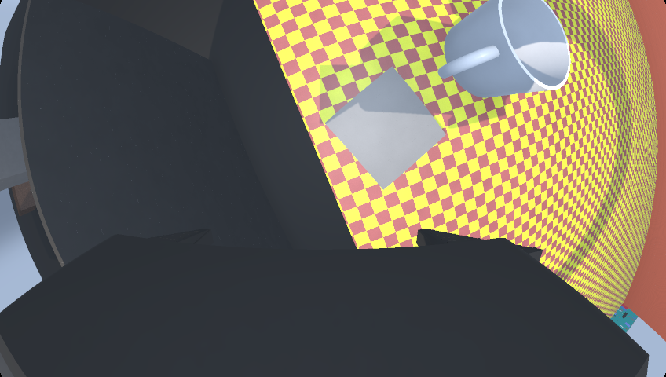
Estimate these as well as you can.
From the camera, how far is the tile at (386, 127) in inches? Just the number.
8

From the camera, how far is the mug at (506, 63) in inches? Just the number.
5

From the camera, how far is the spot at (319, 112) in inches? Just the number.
8

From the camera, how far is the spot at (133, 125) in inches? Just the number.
13

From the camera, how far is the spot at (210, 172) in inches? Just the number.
23

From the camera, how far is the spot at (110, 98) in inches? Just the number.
11

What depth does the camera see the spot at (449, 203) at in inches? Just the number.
9

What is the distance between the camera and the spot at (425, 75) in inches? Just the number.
8

